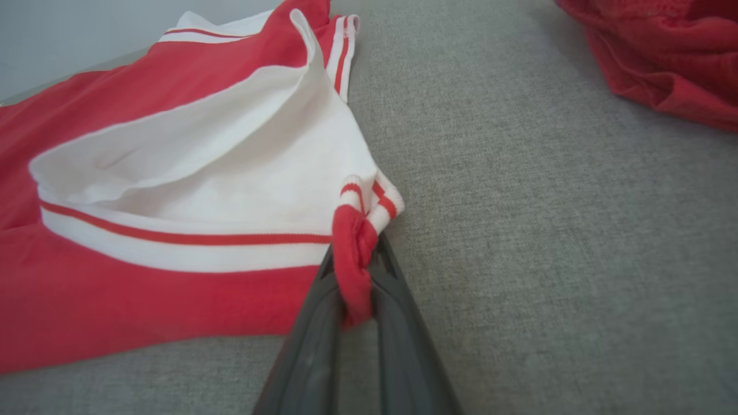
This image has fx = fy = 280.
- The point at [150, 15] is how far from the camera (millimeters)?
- The point at [150, 15] sits about 423 mm away.
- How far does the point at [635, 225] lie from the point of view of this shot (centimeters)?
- Around 9.1 cm.
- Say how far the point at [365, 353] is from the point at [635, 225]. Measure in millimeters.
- About 99 mm.
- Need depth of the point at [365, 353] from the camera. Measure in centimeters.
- I'd say 8.7 cm.
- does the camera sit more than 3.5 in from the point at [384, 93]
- yes
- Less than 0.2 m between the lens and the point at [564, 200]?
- yes
